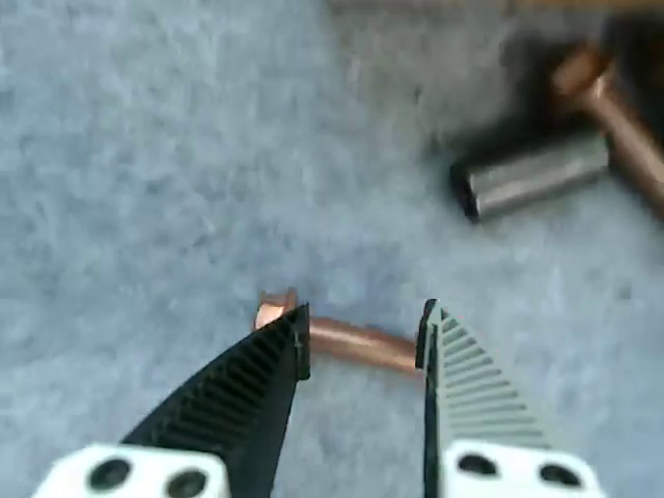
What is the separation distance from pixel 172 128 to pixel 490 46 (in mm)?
83

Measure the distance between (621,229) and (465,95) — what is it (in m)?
0.06

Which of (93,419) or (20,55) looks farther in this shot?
(93,419)

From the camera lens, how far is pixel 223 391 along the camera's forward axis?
0.315 ft

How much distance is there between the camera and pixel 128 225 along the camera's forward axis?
5.01 inches

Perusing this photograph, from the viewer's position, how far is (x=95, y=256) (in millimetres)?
129

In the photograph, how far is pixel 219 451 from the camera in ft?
0.26

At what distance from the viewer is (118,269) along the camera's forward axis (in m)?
0.13

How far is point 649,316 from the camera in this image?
0.13m

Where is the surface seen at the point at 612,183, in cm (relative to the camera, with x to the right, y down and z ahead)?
(7.4, -1.7, 12.5)

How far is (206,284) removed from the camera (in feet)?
0.43

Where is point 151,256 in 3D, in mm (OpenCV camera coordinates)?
(-50, 2, 129)

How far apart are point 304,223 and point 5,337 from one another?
92 millimetres

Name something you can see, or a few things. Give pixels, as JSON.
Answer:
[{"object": "lone bolt", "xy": [353, 342]}]

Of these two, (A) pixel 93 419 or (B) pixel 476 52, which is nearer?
(B) pixel 476 52

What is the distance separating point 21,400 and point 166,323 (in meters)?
0.05

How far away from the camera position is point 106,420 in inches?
5.51
